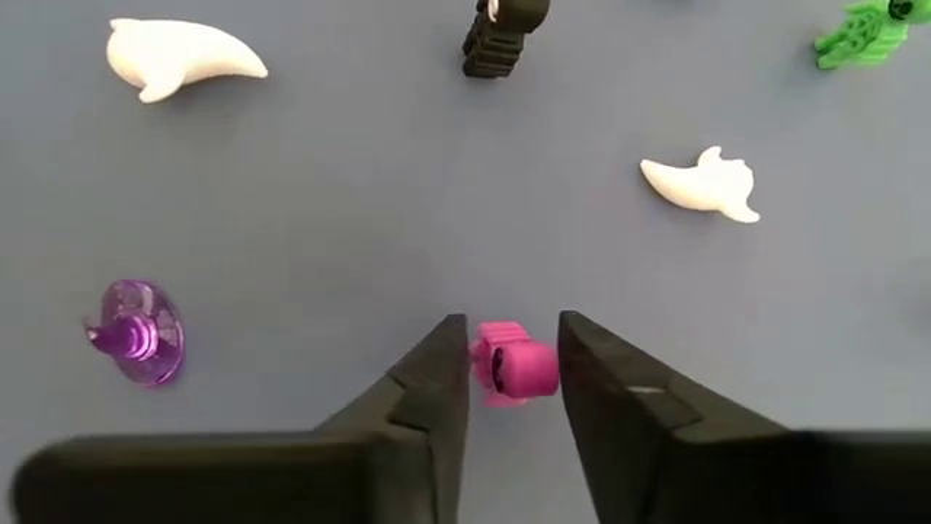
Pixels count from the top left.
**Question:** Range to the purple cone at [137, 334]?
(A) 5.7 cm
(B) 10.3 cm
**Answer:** (B) 10.3 cm

